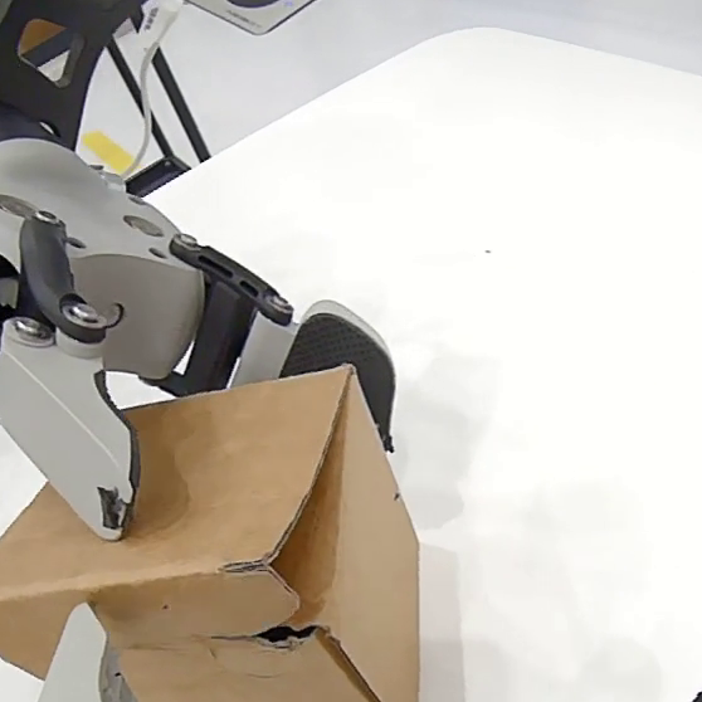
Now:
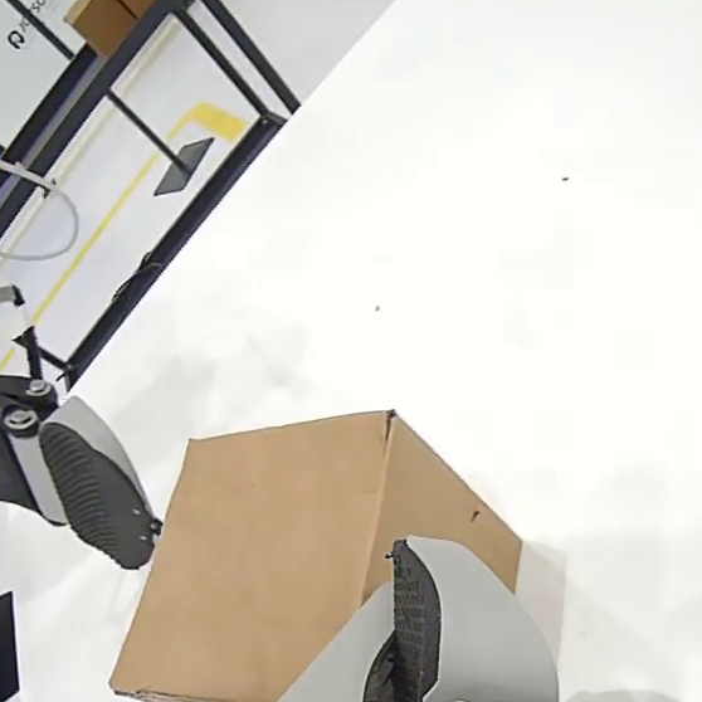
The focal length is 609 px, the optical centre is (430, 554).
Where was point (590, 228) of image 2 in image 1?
[514, 296]
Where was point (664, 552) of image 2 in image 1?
[563, 543]
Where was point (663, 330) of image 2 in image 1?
[569, 380]
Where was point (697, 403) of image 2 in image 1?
[594, 436]
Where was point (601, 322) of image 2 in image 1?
[519, 366]
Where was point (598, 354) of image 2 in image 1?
[514, 389]
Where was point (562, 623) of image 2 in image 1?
[471, 595]
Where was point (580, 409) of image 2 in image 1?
[496, 428]
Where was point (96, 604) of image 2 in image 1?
out of view
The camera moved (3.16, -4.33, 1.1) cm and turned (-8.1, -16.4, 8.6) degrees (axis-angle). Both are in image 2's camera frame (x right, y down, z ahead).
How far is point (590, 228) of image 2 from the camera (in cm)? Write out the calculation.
In image 1: (514, 296)
Lens distortion: small
With the camera's turn undone = (514, 296) rotated by (8.1, 16.4, -8.6) degrees = (664, 135)
Shift in y = 135 − 228 = -93 px
Pixels from centre = 135 − 554 = -419 px
Depth = (focal length × move down − pixels from centre × move ahead) / shift = (609 × (-4.33) − (-419) × 1.1) / (-93) = (-2636.97 − (-460.9)) / (-93) = -2176.07 / (-93) = 23.4 cm
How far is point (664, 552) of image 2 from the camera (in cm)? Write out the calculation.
In image 1: (563, 543)
Lens distortion: small
With the camera's turn undone = (563, 543) rotated by (8.1, 16.4, -8.6) degrees = (757, 413)
Shift in y = 413 − 552 = -139 px
Pixels from centre = 413 − 554 = -141 px
Depth = (focal length × move down − pixels from centre × move ahead) / shift = (609 × (-4.33) − (-141) × 1.1) / (-139) = (-2636.97 − (-155.1)) / (-139) = -2481.87 / (-139) = 17.9 cm
